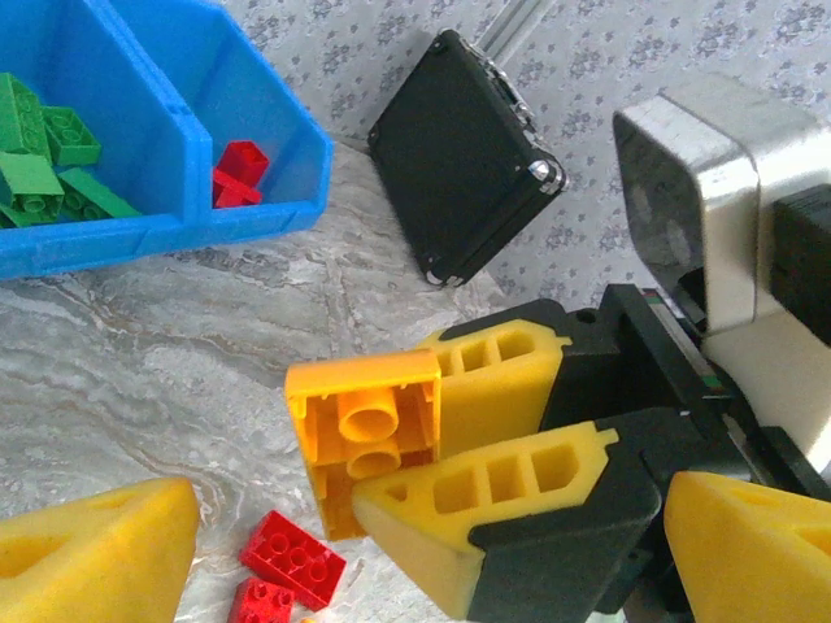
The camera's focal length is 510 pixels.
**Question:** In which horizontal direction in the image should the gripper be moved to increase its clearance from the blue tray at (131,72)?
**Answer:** Right.

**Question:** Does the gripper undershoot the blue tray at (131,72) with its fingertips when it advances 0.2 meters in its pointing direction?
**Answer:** Yes.

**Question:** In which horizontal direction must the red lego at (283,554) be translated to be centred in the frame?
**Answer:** Right.

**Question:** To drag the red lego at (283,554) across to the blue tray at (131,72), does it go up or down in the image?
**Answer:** Up.

